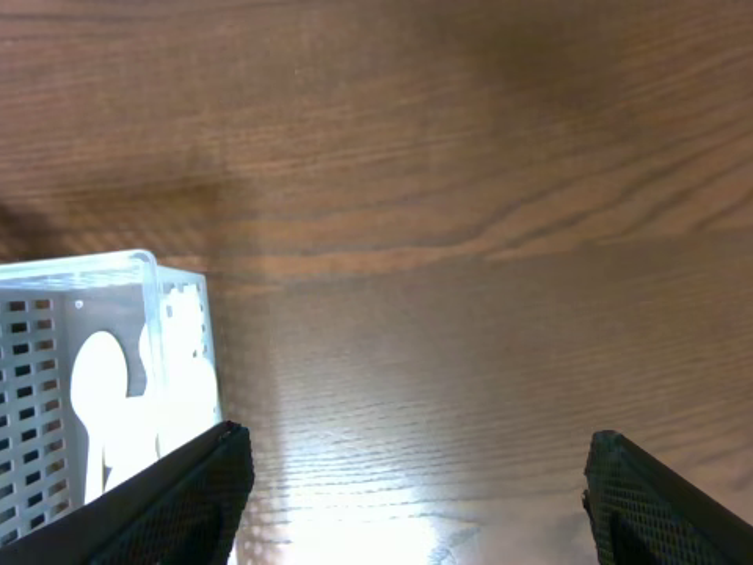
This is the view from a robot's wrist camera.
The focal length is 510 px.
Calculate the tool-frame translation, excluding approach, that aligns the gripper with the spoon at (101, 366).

Left by 217 millimetres and down by 126 millimetres

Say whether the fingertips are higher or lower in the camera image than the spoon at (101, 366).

Lower

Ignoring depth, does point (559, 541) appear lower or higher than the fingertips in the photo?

Lower

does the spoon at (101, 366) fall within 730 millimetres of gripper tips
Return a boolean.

True

